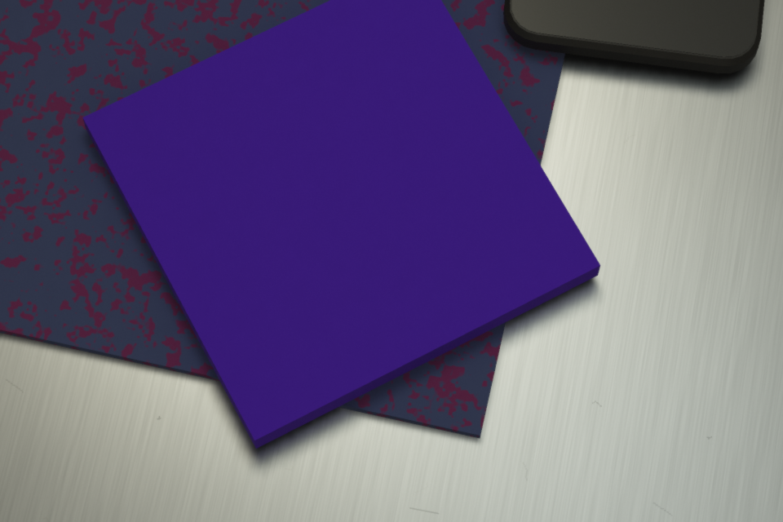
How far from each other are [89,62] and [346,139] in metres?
0.078

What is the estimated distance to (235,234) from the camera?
639 mm

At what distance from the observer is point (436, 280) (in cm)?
63.5

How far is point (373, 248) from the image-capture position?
0.638 m

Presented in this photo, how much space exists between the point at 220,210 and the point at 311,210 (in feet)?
0.081

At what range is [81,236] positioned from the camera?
64.7 cm

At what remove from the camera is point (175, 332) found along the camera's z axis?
637mm

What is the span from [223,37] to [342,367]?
0.351 feet

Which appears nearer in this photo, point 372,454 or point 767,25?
point 372,454

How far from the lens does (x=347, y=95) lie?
25.74 inches

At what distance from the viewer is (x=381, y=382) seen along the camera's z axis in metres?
0.631

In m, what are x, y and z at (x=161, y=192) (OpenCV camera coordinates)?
(-0.063, -0.019, 0.643)

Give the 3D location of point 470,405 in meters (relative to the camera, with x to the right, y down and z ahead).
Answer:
(0.021, 0.039, 0.631)

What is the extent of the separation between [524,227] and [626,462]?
0.069 meters

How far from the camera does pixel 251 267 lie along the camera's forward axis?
2.086ft

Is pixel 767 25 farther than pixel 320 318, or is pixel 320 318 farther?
pixel 767 25

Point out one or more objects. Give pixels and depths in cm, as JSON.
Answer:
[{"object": "tile", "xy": [338, 205], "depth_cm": 64.2}]
